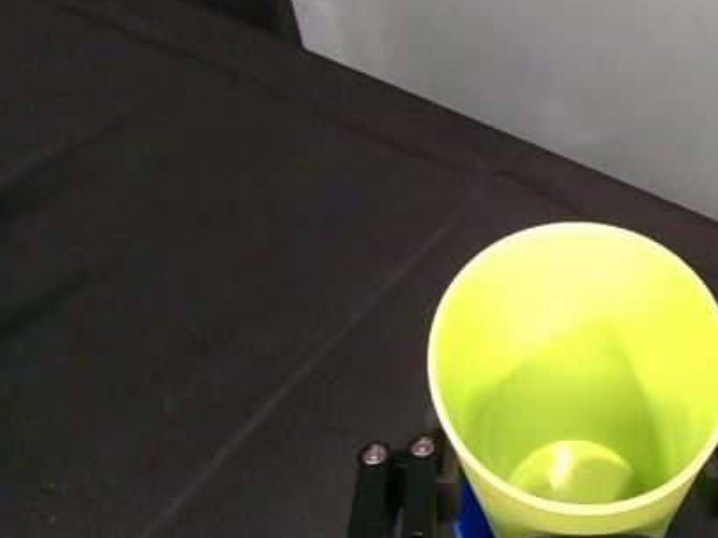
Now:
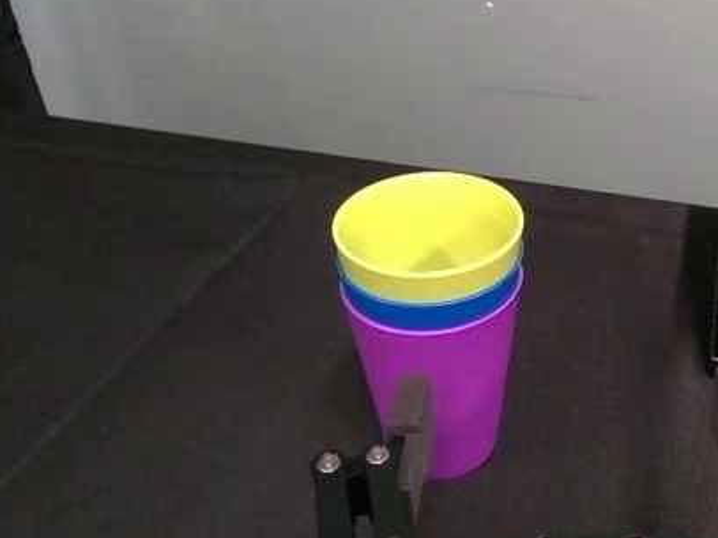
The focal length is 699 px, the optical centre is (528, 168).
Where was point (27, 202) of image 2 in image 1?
[245, 155]
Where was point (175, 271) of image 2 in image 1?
[352, 280]
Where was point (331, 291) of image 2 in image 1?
hidden
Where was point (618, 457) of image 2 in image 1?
out of view
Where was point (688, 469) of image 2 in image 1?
out of view
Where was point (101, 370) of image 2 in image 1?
[269, 394]
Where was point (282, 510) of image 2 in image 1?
out of view
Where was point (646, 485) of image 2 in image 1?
out of view
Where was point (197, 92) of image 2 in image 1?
out of view
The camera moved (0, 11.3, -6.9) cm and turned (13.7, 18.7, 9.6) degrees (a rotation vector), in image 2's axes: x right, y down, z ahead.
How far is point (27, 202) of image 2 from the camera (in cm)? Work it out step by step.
Match in image 1: (245, 155)
Lens distortion: small
With the camera's turn undone = (245, 155) rotated by (-13.7, -18.7, -9.6) degrees = (-74, 426)
Disparity in y = 426 − 202 = 224 px
Pixels from centre = 426 − 168 = 258 px
Depth = (focal length × move down − pixels from centre × move ahead) ÷ disparity = (699 × 11.3 − 258 × (-6.9)) ÷ 224 = (7898.7 − (-1780.2)) ÷ 224 = 9678.9 ÷ 224 = 43.2 cm
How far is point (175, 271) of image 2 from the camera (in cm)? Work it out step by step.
Match in image 1: (352, 280)
Lens distortion: small
With the camera's turn undone = (352, 280) rotated by (-13.7, -18.7, -9.6) degrees = (93, 554)
Disparity in y = 554 − 271 = 283 px
Pixels from centre = 554 − 168 = 386 px
Depth = (focal length × move down − pixels from centre × move ahead) ÷ disparity = (699 × 11.3 − 386 × (-6.9)) ÷ 283 = (7898.7 − (-2663.4)) ÷ 283 = 10562.1 ÷ 283 = 37.3 cm
